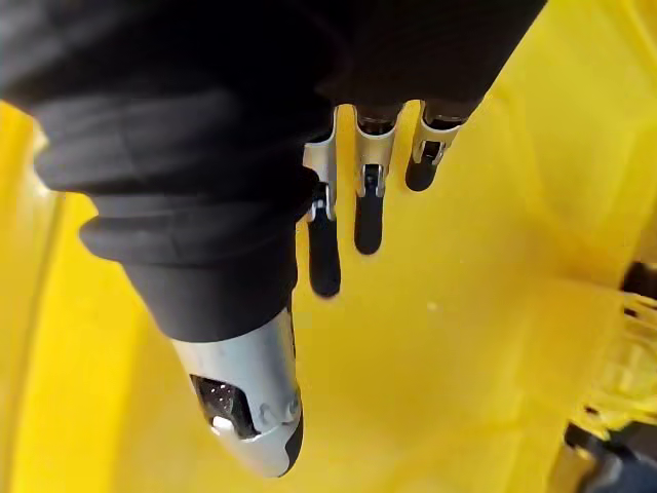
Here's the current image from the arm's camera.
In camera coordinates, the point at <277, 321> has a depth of 6.8 cm.
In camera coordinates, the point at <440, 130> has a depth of 12.3 cm.
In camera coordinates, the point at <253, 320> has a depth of 6.4 cm.
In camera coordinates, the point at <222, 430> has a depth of 7.0 cm.
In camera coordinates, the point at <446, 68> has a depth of 6.8 cm.
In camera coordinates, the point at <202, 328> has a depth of 6.2 cm.
